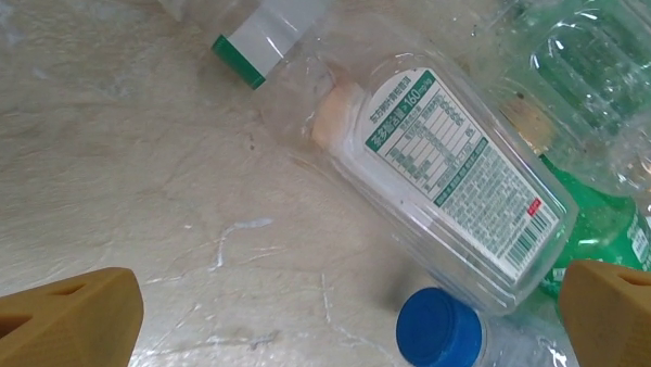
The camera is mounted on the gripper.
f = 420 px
[INFO] axial distance tip to the green bottle at (611,232): 7.2 cm
[INFO] end effector line-up move for the green-edged label at (222,48): left: 3.7 cm / up: 3.8 cm
[INFO] jaw tip to the green-and-white label at (420,129) distance: 5.1 cm
[INFO] end effector to the green-edged label at (222,48) axial: 5.5 cm
[INFO] the green bottle at (611,232) left/right of gripper: right
